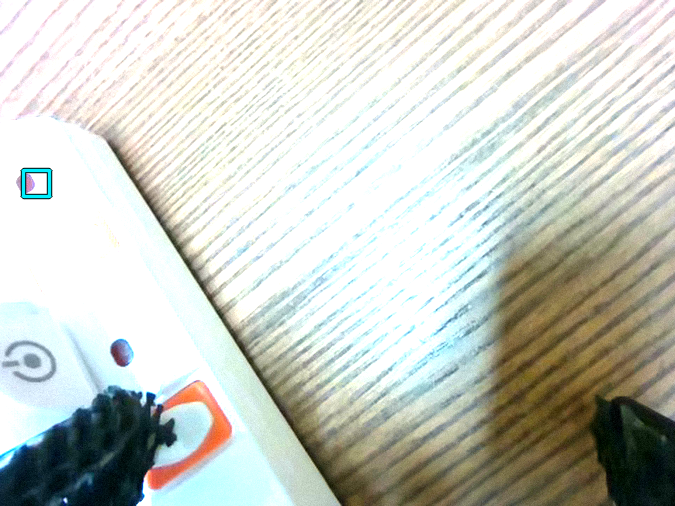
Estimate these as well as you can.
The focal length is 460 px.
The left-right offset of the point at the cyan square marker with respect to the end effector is 9.3 cm to the left.
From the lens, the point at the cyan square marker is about 12.1 cm away.
